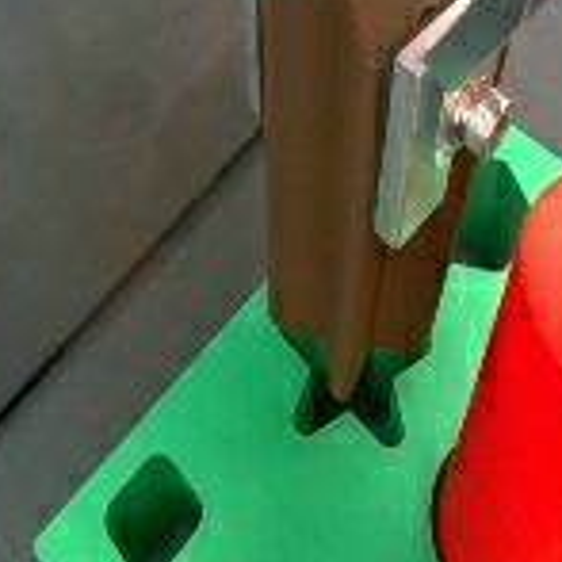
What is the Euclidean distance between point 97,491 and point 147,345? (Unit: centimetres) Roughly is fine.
9
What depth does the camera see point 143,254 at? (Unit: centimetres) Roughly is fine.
30
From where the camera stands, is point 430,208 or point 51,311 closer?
point 430,208
